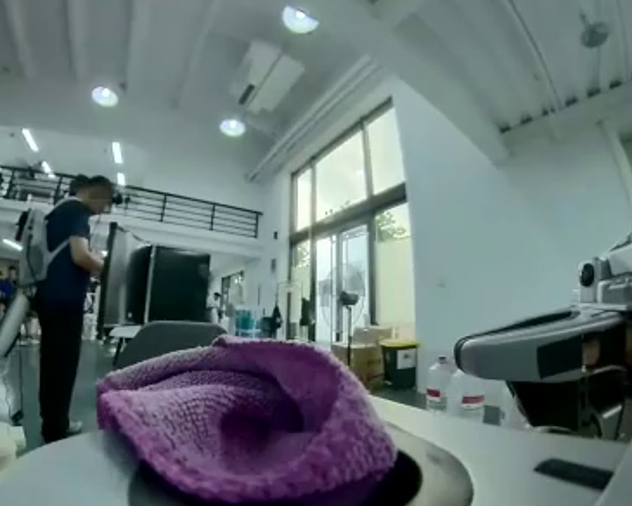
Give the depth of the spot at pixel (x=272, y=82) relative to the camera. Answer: Depth: 443 centimetres.
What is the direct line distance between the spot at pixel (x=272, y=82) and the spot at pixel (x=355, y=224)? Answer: I'd say 310 centimetres.
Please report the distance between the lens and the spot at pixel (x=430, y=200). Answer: Roughly 315 centimetres.
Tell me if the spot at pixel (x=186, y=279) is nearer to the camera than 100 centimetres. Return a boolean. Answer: False
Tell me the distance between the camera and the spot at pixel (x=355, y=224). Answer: Close to 460 centimetres.
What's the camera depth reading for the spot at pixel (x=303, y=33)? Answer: It's roughly 366 centimetres from the lens.
